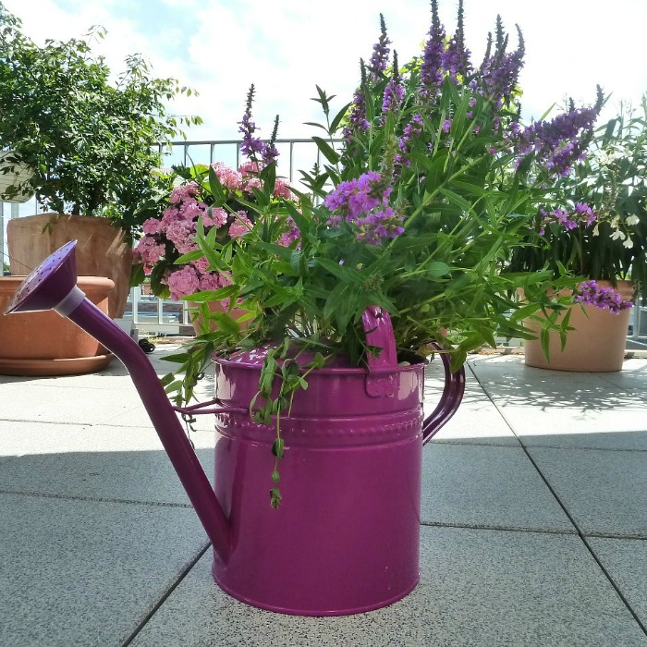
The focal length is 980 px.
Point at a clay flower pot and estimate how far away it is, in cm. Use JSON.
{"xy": [90, 249], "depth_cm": 277.8}
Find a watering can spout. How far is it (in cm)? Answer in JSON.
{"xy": [140, 371], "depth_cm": 93.9}
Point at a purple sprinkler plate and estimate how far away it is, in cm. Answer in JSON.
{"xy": [47, 283], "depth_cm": 87.7}
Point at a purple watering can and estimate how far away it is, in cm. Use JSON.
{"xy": [320, 463], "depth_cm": 94.0}
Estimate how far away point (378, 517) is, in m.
0.961
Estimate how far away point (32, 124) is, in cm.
263.9
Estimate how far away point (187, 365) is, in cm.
102.8
